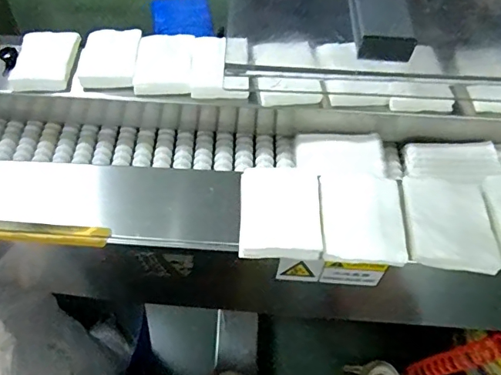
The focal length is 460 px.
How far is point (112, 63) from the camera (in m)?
0.59
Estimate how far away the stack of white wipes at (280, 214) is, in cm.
44.8
